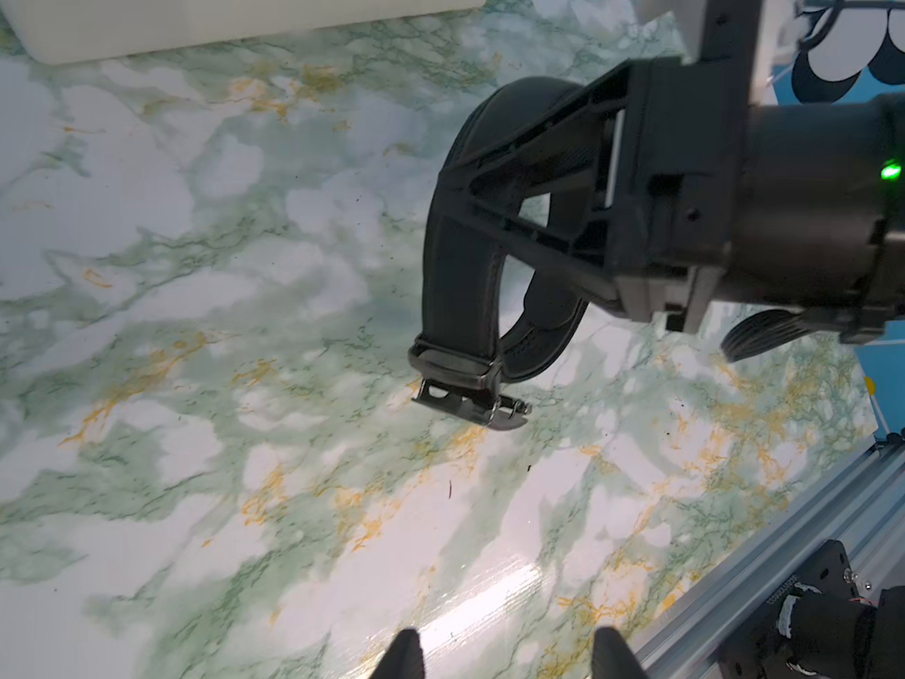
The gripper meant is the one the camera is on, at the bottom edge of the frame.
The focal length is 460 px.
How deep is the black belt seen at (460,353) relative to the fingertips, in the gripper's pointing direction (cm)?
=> approx. 12.0 cm
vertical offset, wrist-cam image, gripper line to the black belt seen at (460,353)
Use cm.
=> 1.3 cm up
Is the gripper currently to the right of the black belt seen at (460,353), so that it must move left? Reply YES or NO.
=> YES
